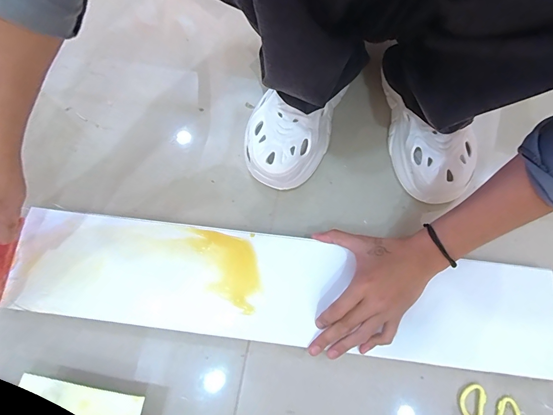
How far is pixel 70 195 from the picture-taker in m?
0.500

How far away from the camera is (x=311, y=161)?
46.6 centimetres

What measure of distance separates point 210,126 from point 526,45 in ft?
1.339

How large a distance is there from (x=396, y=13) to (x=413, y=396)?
0.424m

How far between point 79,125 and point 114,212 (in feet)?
0.520

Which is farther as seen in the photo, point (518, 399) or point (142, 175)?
point (142, 175)

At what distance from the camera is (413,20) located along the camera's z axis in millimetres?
349

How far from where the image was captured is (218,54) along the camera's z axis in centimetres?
57.2

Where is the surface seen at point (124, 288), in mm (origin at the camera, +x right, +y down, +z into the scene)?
(-180, 97, 425)

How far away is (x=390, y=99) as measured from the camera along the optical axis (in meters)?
0.509

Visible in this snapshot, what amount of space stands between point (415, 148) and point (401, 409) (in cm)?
31.3

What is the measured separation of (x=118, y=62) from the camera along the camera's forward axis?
58.3cm

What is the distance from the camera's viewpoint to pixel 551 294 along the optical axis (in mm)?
380

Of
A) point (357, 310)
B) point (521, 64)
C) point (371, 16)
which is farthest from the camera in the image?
point (371, 16)

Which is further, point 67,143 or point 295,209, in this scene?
point 67,143

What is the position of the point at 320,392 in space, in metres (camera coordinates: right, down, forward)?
(0.050, 0.209, 0.382)

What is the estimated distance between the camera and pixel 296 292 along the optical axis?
0.406m

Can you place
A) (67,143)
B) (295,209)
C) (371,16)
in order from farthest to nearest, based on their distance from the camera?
(67,143)
(295,209)
(371,16)

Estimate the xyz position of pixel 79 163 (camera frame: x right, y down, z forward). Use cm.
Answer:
(-28.2, -6.3, 51.8)

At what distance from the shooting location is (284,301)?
1.326 ft

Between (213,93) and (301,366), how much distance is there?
1.349 ft

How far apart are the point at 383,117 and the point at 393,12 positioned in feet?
0.553

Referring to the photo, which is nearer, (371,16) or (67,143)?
(371,16)
